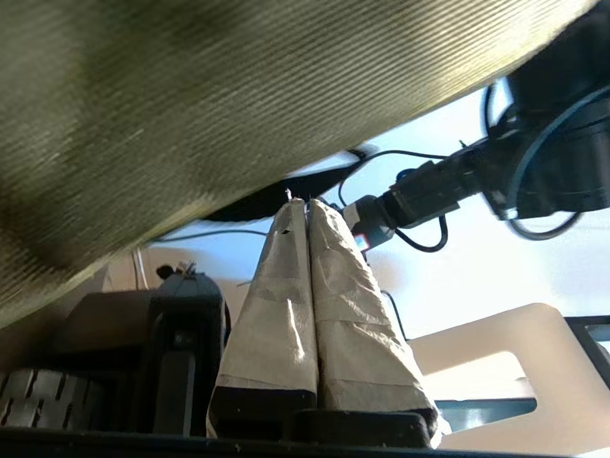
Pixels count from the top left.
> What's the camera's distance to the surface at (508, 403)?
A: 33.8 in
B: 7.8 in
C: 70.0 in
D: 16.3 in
D
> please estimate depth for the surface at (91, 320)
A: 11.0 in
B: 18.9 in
B
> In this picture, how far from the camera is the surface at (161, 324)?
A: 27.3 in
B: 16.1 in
B
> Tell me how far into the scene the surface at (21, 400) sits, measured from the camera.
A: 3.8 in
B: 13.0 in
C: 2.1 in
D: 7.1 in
B
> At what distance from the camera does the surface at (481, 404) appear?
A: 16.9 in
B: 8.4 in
A
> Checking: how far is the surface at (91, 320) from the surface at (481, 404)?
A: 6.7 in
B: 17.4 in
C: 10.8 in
B
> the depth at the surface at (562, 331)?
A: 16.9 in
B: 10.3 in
A
